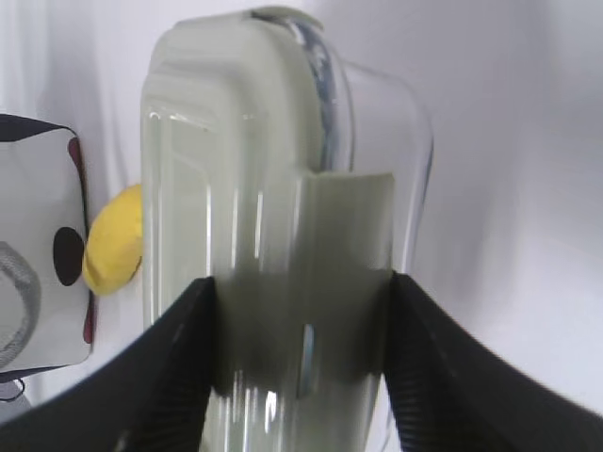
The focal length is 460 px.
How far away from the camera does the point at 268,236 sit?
0.096m

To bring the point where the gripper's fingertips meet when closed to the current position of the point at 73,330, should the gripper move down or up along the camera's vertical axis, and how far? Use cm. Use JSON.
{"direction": "down", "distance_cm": 9.2}

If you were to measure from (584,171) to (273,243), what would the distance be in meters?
0.102

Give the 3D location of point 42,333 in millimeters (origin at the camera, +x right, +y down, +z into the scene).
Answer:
(-233, 112, 416)

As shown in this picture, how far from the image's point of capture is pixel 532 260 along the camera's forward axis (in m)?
0.153

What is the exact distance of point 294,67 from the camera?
9.4cm

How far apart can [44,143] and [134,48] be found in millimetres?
155

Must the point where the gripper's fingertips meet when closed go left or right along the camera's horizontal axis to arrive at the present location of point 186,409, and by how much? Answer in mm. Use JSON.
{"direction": "left", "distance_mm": 21}

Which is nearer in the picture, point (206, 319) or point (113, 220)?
point (206, 319)

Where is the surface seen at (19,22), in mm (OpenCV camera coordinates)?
(-350, -230, 572)

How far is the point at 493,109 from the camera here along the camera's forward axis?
157 millimetres

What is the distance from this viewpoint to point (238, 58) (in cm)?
10.5

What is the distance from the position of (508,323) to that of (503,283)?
0.014 m

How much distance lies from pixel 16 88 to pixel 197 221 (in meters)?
0.620

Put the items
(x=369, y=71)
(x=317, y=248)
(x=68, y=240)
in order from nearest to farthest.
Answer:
(x=317, y=248)
(x=369, y=71)
(x=68, y=240)

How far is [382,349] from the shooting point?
11.1 cm

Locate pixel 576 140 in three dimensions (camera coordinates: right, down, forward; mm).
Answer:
(82, -20, 140)

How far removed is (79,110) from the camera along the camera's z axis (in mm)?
447

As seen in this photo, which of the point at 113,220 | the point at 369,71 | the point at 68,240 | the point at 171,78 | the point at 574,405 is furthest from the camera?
the point at 68,240

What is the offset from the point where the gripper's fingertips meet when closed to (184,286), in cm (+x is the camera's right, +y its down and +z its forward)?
(-3.4, -0.3, 1.4)

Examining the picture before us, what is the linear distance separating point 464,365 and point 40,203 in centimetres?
41.8

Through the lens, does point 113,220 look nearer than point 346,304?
No

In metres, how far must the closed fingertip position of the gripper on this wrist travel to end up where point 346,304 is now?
0.027

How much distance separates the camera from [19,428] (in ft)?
0.197

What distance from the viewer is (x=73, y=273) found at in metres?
0.429

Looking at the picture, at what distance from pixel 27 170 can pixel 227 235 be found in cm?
38.1

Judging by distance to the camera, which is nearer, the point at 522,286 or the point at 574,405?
the point at 574,405
